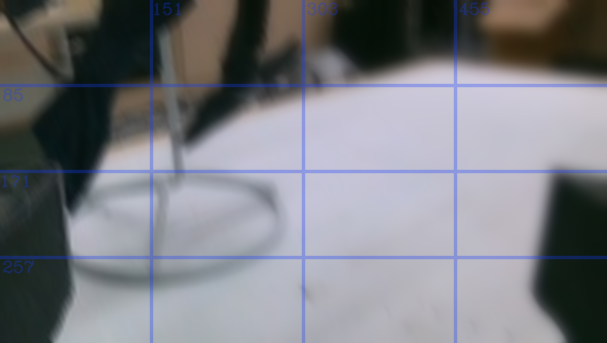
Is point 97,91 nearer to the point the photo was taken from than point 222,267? yes
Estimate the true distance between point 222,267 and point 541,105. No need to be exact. about 39 cm
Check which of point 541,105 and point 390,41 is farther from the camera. point 390,41
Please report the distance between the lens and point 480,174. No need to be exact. about 41 cm
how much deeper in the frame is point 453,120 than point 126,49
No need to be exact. about 31 cm
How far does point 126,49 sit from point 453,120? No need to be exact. about 37 cm
